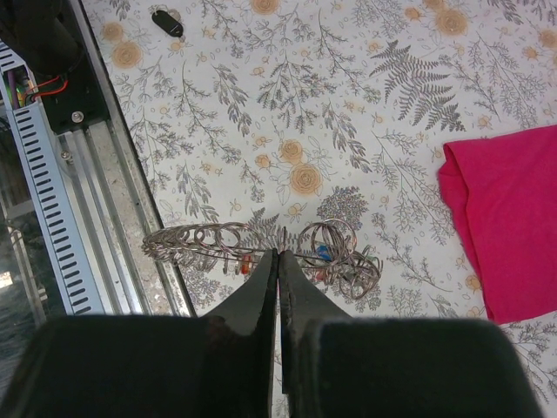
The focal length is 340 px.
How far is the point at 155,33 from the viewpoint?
45.7 centimetres

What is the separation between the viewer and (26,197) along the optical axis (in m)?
0.41

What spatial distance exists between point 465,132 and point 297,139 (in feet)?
0.73

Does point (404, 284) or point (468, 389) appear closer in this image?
point (468, 389)

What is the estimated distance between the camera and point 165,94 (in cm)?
44.1

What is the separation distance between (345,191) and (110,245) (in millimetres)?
291

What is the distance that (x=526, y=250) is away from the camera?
400 millimetres

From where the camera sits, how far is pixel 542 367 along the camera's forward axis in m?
0.39

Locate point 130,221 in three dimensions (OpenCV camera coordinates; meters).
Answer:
(-0.182, 0.010, 0.408)

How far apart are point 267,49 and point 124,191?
264mm

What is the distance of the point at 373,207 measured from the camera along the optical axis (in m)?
0.42

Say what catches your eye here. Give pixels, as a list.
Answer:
- grey metal keyring (198, 239)

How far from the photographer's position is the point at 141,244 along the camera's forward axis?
15.85 inches

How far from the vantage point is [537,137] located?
1.422ft

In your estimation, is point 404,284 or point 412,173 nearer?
point 404,284

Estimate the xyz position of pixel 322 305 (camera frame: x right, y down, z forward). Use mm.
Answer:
(10, 23, 85)

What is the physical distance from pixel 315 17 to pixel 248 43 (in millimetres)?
102

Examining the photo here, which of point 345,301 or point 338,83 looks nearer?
point 345,301
